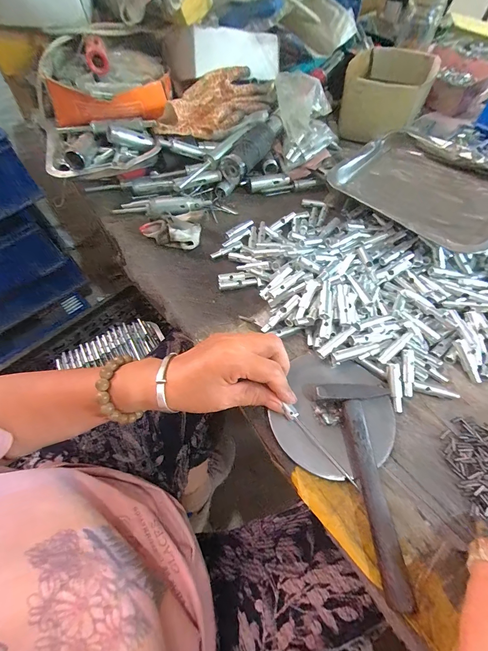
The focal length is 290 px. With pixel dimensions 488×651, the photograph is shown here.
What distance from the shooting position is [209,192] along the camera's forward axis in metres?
0.49

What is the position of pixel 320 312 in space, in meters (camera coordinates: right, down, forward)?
(0.084, -0.014, 0.316)

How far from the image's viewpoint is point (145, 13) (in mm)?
448

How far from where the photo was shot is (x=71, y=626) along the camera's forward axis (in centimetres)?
19.7

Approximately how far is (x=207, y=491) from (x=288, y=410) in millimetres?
497

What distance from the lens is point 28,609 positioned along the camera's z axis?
0.624ft

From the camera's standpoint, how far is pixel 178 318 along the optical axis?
1.207 feet

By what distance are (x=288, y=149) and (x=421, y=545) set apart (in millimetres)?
545

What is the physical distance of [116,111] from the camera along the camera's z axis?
432 mm

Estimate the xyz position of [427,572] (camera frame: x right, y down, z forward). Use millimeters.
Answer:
(151, 203, 237)

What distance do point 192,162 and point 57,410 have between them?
0.41 m

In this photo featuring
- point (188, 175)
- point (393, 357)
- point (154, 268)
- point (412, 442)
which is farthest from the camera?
point (188, 175)

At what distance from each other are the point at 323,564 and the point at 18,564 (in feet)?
0.96

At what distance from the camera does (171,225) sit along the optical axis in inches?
15.81

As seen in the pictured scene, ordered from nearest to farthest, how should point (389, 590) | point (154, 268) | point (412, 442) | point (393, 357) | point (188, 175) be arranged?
point (389, 590)
point (412, 442)
point (393, 357)
point (154, 268)
point (188, 175)

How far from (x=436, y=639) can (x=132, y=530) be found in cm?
28.9

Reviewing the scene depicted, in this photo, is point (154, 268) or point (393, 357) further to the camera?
point (154, 268)

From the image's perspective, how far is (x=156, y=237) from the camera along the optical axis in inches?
16.77

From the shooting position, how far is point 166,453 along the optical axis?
462mm

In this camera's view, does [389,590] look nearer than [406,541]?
Yes

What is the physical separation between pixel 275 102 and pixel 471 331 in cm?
48.0

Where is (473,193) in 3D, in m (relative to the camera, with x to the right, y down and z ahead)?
(0.332, -0.191, 0.418)

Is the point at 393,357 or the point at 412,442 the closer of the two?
the point at 412,442
